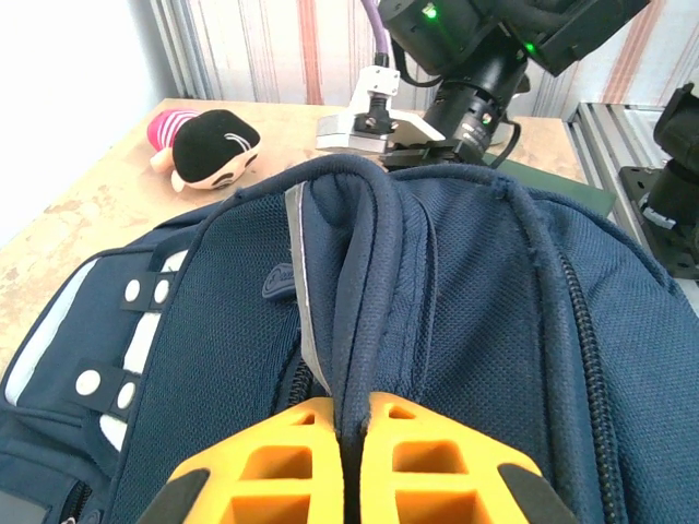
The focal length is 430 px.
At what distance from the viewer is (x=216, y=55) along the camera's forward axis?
791 mm

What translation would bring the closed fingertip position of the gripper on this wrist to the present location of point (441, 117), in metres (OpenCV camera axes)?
(0.066, -0.137, 0.210)

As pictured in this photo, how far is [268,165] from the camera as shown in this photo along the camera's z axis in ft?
2.034

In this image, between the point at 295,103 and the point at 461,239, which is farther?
the point at 295,103

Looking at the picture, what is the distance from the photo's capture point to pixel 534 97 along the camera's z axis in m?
0.728

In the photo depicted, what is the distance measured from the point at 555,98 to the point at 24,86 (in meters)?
0.790

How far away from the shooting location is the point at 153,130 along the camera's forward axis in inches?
23.67

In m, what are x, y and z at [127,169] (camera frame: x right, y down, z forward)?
(-0.320, -0.135, 0.623)

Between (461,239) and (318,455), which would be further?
(461,239)

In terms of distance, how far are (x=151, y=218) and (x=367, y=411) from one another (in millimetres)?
532

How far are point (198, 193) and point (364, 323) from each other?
21.28 inches

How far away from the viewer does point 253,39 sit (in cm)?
76.1

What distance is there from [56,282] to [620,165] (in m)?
0.727

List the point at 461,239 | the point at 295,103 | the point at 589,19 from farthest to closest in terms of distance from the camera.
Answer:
the point at 295,103
the point at 589,19
the point at 461,239

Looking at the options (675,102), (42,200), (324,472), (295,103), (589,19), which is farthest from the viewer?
(295,103)

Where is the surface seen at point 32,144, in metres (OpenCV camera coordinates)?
(-0.408, -0.153, 0.551)

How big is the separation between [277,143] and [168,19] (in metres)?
0.329

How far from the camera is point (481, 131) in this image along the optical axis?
11.92 inches

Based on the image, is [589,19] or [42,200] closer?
[589,19]

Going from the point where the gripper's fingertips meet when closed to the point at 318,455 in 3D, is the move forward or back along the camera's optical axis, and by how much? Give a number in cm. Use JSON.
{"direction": "back", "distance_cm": 2.6}

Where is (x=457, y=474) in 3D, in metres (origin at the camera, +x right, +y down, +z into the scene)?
(0.017, 0.032, 0.064)

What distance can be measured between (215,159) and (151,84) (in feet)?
1.197

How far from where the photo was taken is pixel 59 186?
1.959ft

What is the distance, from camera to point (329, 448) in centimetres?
6.8

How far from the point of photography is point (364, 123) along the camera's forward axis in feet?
0.890

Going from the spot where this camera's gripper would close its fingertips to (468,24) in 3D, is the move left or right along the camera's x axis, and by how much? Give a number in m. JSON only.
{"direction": "right", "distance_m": 0.077}

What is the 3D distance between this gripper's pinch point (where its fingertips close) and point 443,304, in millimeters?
38
